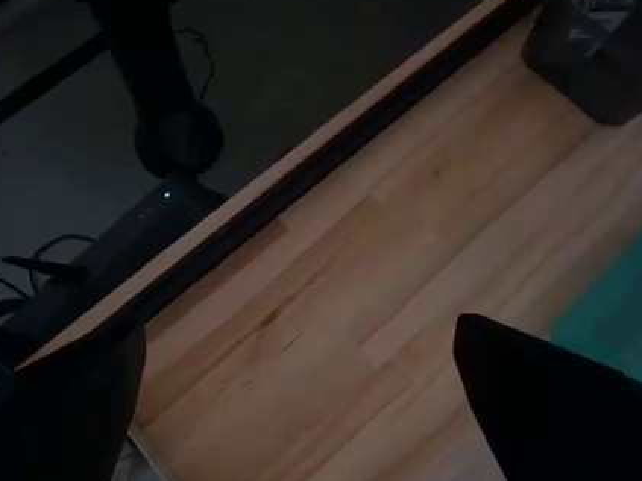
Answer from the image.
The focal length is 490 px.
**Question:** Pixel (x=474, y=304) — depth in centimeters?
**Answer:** 43.9

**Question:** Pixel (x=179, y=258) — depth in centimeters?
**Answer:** 41.9

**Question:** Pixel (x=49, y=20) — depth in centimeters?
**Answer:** 162.1

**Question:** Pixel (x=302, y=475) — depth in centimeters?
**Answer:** 38.1

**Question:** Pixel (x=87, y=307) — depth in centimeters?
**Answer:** 73.6

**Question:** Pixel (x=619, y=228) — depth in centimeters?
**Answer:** 47.4

